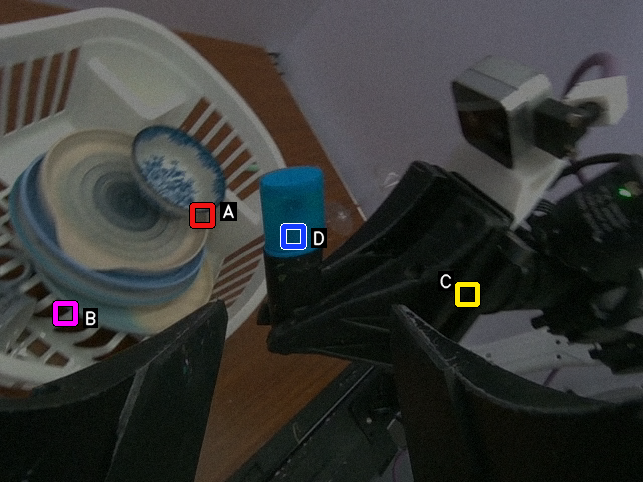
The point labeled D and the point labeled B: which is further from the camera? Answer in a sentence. It would be the point labeled B.
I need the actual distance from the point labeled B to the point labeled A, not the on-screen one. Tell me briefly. 18.9 centimeters
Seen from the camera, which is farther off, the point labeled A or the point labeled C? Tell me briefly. the point labeled A
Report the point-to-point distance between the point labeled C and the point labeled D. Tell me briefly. Somewhere around 9.9 centimeters.
